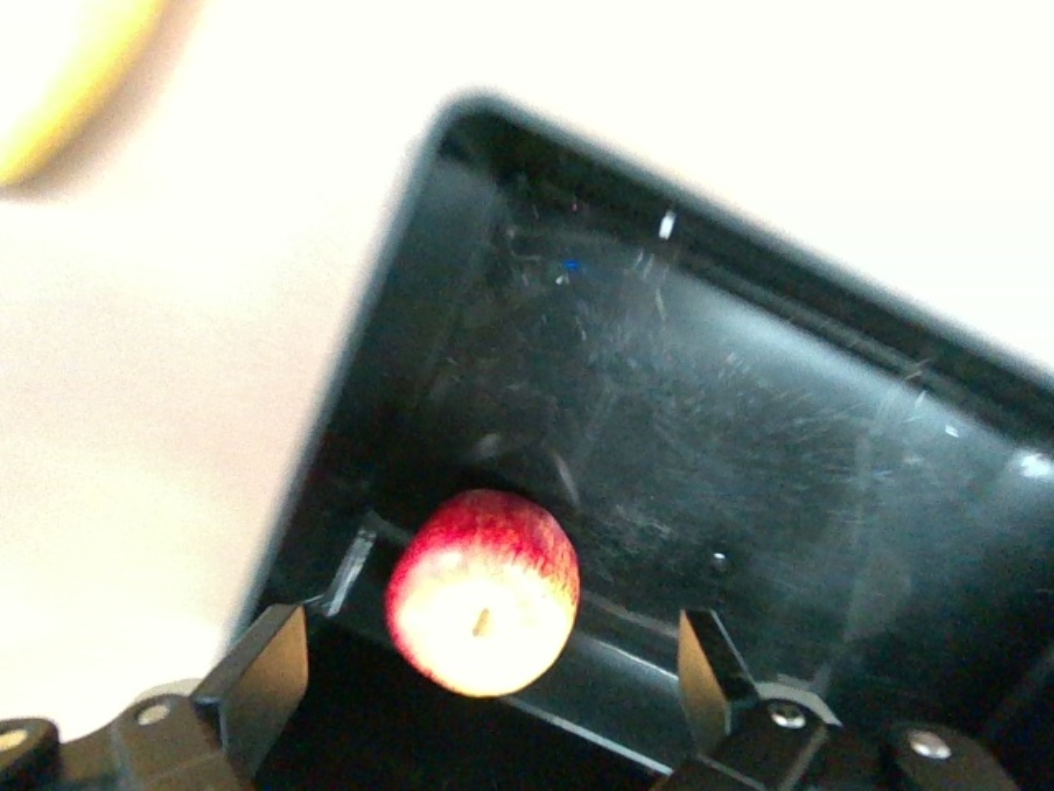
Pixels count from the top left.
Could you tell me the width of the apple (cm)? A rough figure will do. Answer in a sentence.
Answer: To fit around the apple, the fingers should spread 7 cm.
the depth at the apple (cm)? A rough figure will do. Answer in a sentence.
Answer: The apple sits 22 cm from the camera.
